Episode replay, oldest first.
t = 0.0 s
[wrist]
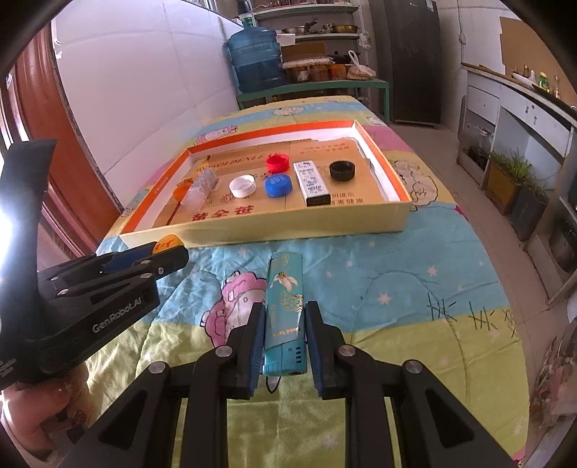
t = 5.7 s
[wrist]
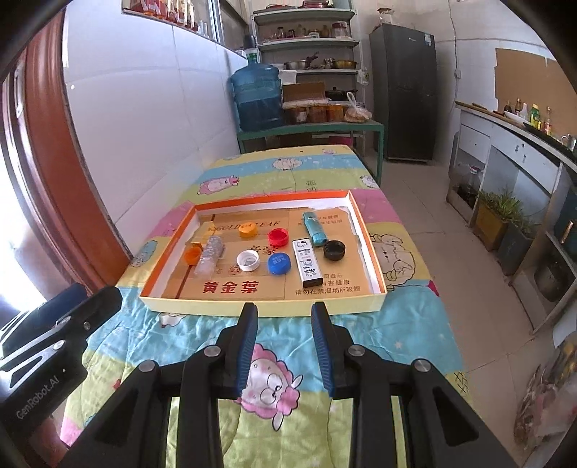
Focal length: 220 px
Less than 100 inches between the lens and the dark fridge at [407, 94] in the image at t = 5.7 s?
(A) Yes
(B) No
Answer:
A
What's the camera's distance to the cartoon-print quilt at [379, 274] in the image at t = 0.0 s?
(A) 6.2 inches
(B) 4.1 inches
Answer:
A
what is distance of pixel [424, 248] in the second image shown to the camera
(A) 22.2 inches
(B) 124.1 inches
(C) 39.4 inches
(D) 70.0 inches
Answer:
C
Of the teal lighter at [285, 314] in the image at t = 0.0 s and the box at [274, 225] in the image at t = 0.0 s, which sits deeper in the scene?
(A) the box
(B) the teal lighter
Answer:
A
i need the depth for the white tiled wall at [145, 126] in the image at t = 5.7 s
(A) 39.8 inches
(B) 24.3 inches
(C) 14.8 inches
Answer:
C
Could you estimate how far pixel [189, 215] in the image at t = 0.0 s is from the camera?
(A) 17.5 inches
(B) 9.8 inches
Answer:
B
